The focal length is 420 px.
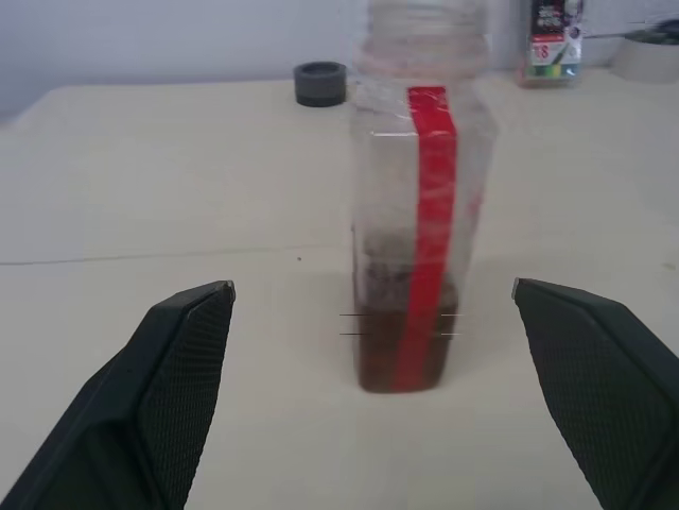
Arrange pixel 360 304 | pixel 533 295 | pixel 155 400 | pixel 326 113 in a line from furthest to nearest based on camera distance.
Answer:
1. pixel 326 113
2. pixel 360 304
3. pixel 533 295
4. pixel 155 400

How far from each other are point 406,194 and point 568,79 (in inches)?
20.14

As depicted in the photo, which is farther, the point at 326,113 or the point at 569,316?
the point at 326,113

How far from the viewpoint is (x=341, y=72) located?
0.48 m

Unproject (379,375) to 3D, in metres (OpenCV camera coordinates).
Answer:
(0.018, 0.053, 0.190)

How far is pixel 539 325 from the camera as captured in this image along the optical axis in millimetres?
91

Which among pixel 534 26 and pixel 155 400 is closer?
pixel 155 400

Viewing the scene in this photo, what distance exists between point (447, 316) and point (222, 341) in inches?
3.93

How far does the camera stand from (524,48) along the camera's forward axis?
0.51m

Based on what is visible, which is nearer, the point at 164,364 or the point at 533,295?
the point at 164,364

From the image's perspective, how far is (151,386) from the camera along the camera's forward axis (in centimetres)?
6.2

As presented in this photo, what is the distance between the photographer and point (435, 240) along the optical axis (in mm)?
142

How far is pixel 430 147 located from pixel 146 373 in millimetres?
96

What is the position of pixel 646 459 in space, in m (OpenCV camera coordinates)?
(0.045, 0.029, 0.060)

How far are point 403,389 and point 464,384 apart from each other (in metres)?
0.03

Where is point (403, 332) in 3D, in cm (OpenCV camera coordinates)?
(2.6, 3.0, 16.8)

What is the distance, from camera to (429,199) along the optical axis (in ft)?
0.43

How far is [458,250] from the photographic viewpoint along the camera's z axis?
0.15 meters

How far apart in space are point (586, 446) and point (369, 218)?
0.290 ft

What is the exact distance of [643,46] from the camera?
516 mm

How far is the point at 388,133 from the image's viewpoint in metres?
0.12

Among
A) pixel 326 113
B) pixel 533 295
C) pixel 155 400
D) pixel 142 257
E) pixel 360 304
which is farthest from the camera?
pixel 326 113

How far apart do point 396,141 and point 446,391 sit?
0.13 m
